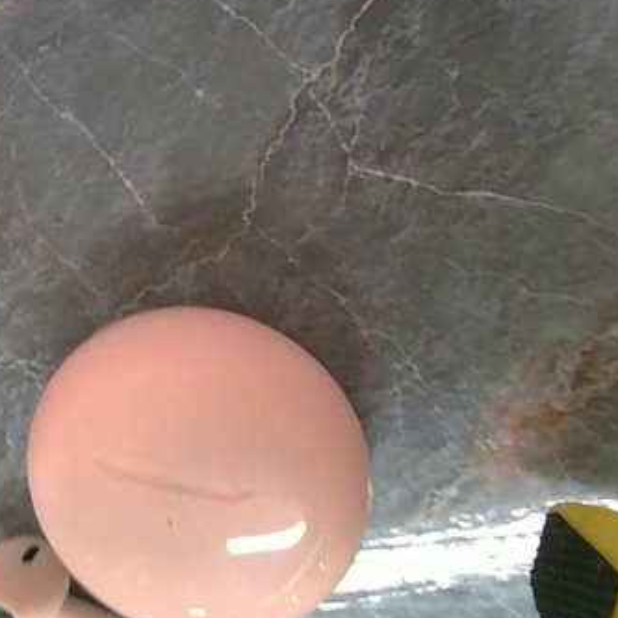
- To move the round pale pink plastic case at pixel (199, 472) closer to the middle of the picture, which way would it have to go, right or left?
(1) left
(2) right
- 2
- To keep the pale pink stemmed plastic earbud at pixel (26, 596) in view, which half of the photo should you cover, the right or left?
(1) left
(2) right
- 2
